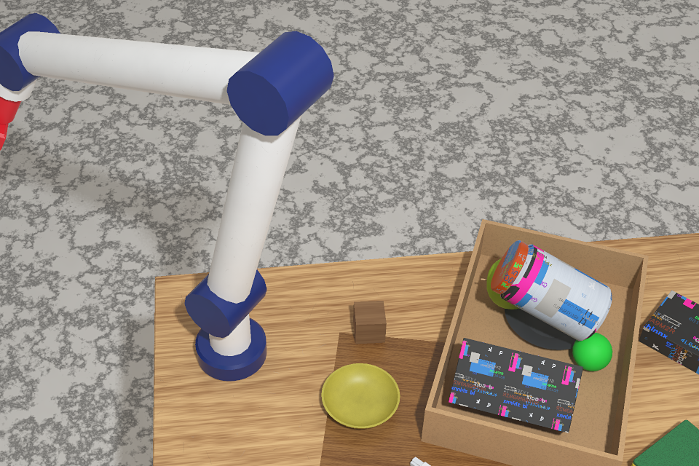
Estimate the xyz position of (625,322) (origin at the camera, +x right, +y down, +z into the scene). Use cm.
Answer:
(42.4, 13.7, 153.1)

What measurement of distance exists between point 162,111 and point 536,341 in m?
2.089

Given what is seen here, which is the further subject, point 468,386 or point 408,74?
point 408,74

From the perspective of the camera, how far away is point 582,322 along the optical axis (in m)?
1.393

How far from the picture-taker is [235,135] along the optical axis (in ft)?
10.517

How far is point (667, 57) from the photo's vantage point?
355.1 cm

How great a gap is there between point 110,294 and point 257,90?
1823mm

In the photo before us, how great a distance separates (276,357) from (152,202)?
1602mm

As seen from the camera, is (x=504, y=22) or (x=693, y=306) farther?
(x=504, y=22)

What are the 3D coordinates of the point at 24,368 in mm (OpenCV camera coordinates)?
(-829, 344, 2542)

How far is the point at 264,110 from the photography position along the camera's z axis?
1.027 metres

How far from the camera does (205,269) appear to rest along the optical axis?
279.4 cm

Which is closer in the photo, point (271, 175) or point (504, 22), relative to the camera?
point (271, 175)

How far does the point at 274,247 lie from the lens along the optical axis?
2.859m

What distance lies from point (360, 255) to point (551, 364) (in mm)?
1522

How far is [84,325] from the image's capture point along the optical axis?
2.642 m

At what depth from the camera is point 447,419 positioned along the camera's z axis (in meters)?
1.324

